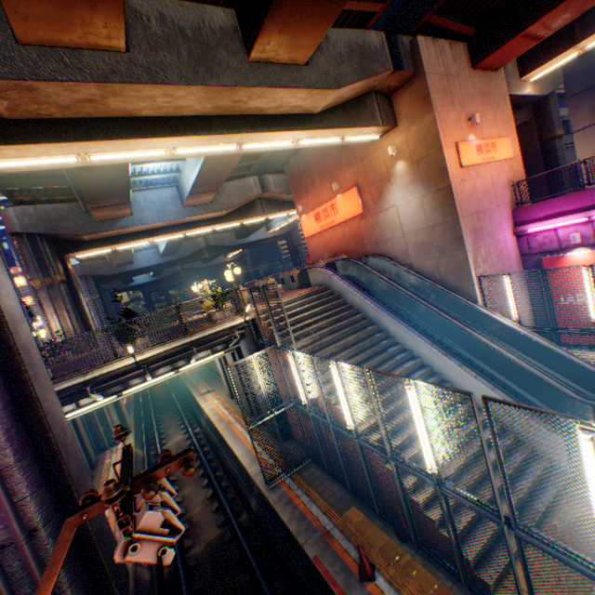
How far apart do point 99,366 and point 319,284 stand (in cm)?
997

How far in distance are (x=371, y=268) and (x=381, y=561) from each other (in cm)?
1125

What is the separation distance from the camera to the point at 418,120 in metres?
12.9

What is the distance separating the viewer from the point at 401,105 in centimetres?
1339

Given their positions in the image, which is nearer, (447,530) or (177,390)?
(447,530)

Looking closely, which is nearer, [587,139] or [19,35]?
[19,35]

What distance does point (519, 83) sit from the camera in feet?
54.4

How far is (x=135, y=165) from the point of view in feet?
52.1

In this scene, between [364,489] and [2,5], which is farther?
[364,489]

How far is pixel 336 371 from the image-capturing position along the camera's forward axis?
8039 mm

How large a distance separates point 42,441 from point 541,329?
54.6 feet

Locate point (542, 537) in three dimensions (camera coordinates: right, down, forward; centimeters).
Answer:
(371, 364, 451)

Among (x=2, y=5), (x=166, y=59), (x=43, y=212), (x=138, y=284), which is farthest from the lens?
(x=138, y=284)

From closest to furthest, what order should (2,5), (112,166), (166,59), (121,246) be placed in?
(2,5), (166,59), (112,166), (121,246)

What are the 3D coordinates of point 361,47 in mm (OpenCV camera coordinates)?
(2361, -9256, 11031)

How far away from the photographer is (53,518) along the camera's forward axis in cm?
689

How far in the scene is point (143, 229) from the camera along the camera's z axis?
20.8 meters

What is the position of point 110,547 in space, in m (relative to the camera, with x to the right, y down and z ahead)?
(-5.28, 7.04, 8.39)

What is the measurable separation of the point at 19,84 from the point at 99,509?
337 inches

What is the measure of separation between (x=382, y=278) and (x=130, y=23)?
12227mm

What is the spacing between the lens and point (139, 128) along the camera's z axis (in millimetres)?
8664

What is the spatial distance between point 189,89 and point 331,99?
5300 mm

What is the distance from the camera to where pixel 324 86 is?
33.3ft
